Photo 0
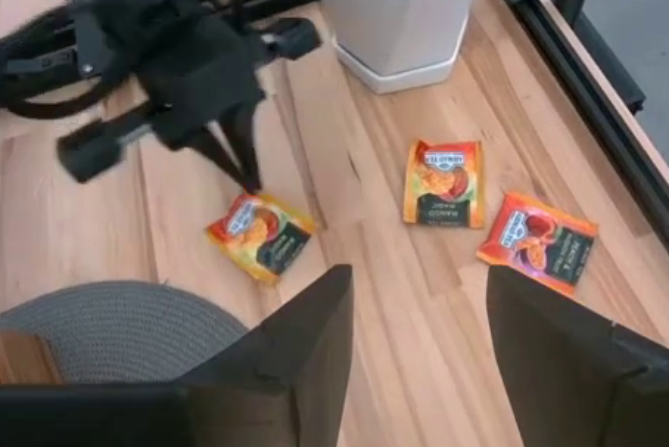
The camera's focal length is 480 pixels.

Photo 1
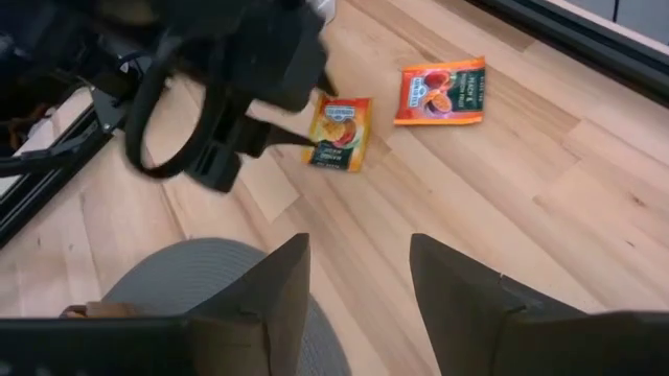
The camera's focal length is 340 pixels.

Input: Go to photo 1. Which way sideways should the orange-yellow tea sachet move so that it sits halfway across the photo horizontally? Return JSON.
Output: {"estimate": "left"}
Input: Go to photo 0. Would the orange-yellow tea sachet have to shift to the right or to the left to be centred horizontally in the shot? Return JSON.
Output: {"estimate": "left"}
